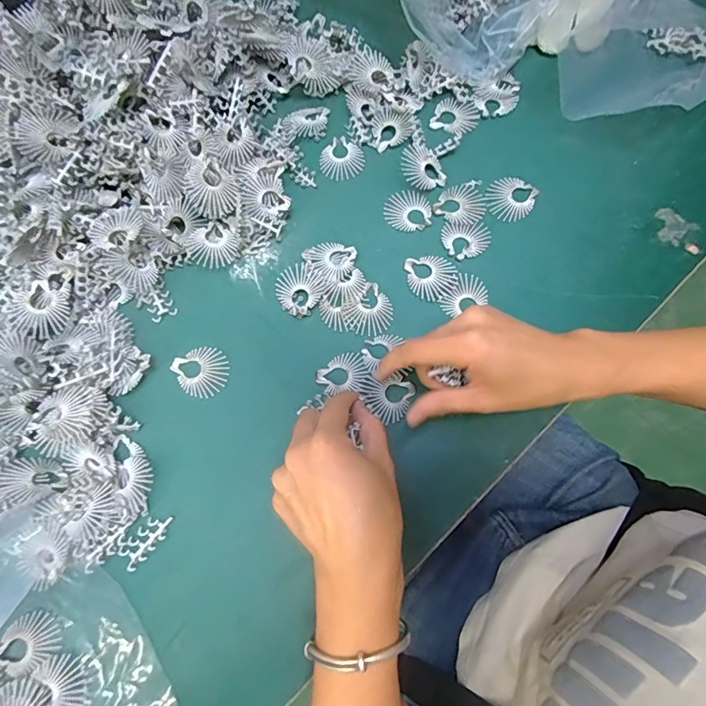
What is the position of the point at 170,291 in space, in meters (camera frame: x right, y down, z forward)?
(-0.154, -0.052, 0.376)

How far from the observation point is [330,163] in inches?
16.04

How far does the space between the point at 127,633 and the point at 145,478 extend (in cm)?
10.3

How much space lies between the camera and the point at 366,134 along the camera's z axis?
411 mm

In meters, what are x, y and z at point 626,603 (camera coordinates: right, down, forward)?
(0.145, 0.133, 0.236)

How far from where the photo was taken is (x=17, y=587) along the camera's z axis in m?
0.31

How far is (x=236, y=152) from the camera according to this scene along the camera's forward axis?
1.227ft

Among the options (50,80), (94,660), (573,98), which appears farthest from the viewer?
(573,98)

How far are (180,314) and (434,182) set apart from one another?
0.25 m

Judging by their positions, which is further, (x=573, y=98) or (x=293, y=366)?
(x=573, y=98)

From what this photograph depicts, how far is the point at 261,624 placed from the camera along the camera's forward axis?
0.31 meters

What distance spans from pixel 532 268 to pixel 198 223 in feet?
0.93

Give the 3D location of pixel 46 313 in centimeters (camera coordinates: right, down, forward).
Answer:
(-23.4, -3.0, 34.1)

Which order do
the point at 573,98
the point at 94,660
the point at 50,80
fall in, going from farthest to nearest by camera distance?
the point at 573,98, the point at 50,80, the point at 94,660

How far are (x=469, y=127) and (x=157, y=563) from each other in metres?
0.44

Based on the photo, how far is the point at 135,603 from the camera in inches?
12.06

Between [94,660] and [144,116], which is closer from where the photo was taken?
[94,660]

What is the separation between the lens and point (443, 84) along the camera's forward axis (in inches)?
16.25

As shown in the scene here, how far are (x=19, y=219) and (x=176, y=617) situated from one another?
12.88 inches

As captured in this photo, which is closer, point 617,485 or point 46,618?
point 46,618

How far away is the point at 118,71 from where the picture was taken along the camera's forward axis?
1.121 feet

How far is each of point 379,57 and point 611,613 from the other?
0.46m

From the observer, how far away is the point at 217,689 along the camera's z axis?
0.960 feet
